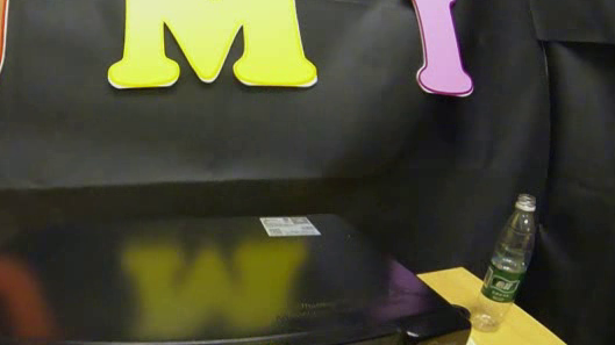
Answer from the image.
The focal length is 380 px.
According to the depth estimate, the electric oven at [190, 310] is seven inches from the camera.
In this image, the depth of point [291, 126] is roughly twenty-two inches.
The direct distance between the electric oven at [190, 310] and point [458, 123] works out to twenty-seven inches.
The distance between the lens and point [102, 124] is eighteen inches.
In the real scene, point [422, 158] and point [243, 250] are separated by twenty inches, point to point.
